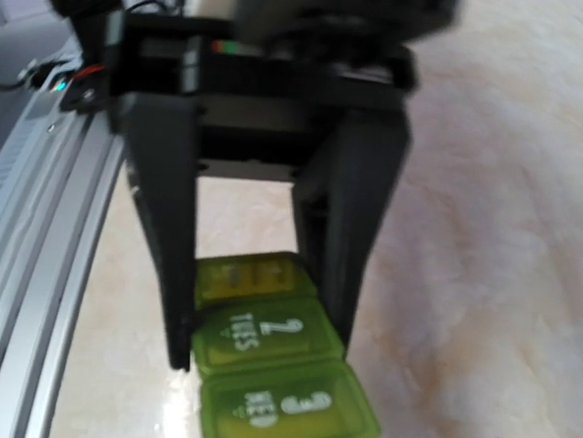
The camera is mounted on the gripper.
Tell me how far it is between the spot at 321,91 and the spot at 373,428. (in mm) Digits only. 92
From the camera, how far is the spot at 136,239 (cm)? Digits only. 32.6
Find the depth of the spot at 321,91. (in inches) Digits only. 5.6
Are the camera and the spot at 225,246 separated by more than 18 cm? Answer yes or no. yes
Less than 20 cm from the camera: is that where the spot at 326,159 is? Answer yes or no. yes
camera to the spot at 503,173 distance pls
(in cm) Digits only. 32.7
